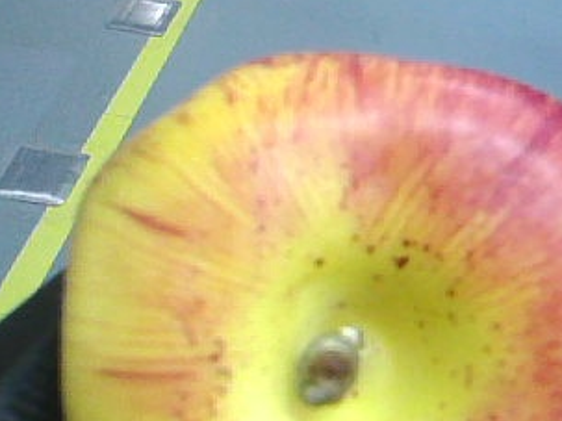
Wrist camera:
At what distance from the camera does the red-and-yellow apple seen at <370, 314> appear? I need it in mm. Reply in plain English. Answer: Relative to the camera, the red-and-yellow apple seen at <370, 314> sits at a depth of 97 millimetres.
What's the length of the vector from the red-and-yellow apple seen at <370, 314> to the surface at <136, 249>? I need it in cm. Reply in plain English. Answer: The Euclidean distance from the red-and-yellow apple seen at <370, 314> to the surface at <136, 249> measures 2.5 centimetres.
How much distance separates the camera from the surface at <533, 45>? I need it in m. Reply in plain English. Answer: The surface at <533, 45> has a depth from the camera of 1.737 metres.
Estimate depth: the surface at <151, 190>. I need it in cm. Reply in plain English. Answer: The estimated depth of the surface at <151, 190> from the camera is 9.5 centimetres.
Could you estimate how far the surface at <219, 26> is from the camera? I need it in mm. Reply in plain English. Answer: The depth of the surface at <219, 26> is 1796 millimetres.
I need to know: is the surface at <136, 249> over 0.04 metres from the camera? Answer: Yes.
